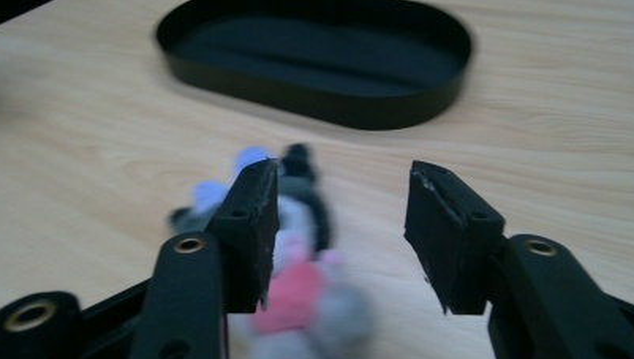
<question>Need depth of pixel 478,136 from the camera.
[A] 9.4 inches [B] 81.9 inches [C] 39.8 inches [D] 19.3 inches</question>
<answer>A</answer>
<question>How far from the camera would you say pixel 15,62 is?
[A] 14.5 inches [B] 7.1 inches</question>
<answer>A</answer>
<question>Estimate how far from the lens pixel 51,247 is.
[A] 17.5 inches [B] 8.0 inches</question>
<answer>B</answer>
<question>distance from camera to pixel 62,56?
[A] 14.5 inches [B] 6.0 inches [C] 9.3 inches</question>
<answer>A</answer>
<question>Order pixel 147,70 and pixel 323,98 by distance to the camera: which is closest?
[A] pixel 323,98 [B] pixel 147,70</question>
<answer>A</answer>
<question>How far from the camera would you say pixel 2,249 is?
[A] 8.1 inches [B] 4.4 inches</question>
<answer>A</answer>
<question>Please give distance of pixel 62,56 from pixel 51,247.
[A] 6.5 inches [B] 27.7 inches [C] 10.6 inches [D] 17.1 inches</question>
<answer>C</answer>
